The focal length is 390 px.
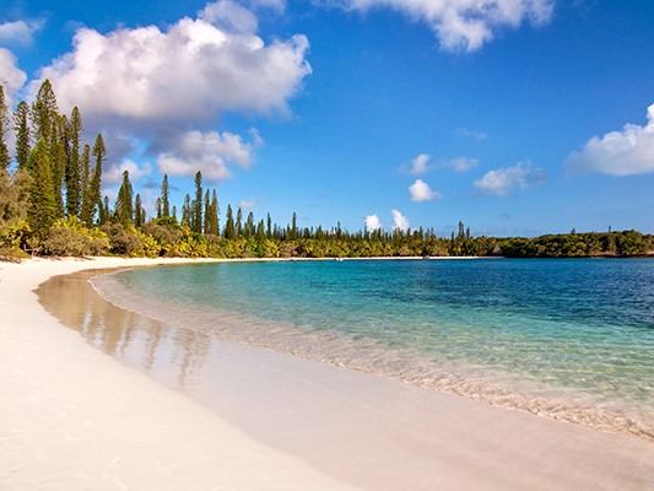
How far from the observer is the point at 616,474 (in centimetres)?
398

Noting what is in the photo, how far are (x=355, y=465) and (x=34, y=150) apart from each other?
60.1m

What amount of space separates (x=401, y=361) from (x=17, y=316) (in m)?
11.8

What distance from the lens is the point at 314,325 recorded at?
13749 millimetres

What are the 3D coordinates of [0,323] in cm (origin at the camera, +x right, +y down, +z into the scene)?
(-885, 213, 1082)

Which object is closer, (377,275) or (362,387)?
(362,387)

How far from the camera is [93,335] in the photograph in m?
10.3

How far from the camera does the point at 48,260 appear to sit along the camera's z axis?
43.6 m

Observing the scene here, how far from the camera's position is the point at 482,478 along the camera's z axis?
382 centimetres

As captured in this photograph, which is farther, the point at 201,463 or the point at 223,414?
the point at 223,414

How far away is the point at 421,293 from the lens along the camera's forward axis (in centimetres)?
2656

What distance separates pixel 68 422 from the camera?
183 inches

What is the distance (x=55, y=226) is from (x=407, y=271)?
47713mm

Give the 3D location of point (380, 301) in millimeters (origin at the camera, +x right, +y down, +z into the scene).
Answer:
(3106, 3200, 22091)

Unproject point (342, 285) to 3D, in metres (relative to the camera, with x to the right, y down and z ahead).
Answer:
(1.43, 3.48, 33.69)

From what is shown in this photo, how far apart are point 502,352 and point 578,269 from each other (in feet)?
231

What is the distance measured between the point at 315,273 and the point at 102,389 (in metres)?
49.0

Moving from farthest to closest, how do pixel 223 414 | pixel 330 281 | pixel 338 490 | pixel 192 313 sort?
pixel 330 281 > pixel 192 313 > pixel 223 414 > pixel 338 490

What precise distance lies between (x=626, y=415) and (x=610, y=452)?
64.2 inches

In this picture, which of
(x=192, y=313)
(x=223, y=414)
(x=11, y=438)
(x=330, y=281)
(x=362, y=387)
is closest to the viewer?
(x=11, y=438)

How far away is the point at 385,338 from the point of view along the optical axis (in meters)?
11.7

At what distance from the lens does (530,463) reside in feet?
13.6

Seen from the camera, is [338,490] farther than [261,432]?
No
